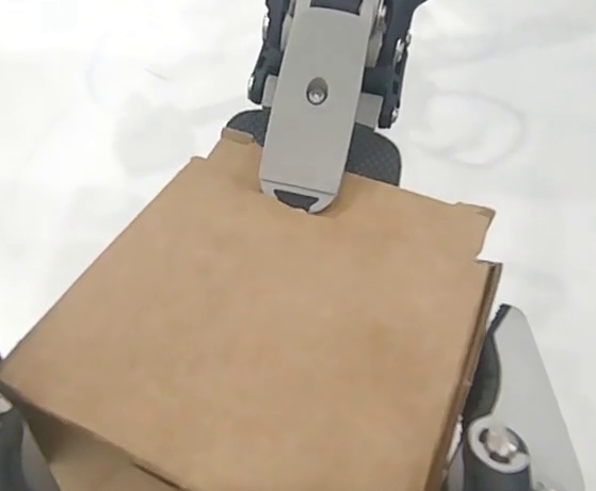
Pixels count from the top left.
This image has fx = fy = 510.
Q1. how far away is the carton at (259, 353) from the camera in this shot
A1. 10.1 cm.

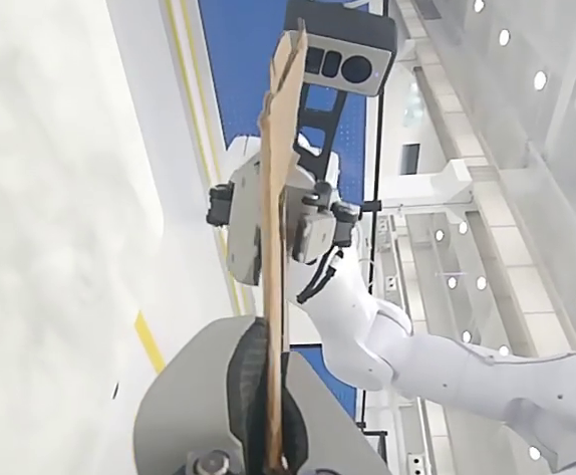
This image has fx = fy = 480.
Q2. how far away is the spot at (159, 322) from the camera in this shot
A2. 225.3 cm.

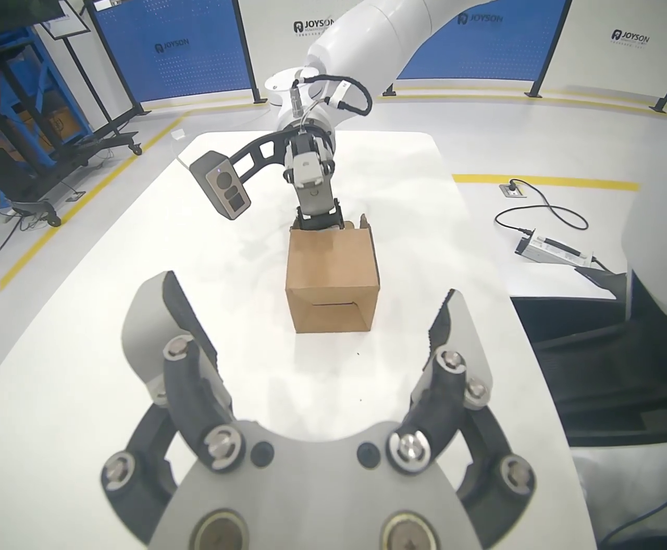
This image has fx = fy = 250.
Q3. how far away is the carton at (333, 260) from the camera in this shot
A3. 22.9 cm.

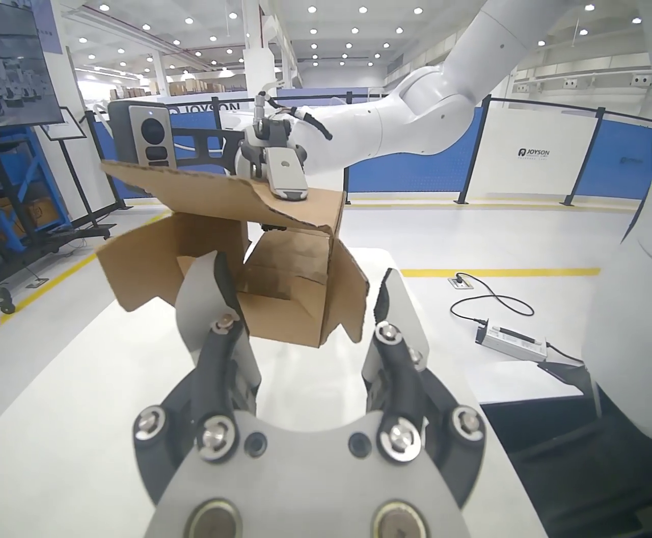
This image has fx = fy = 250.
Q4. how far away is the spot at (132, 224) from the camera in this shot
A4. 259.3 cm.

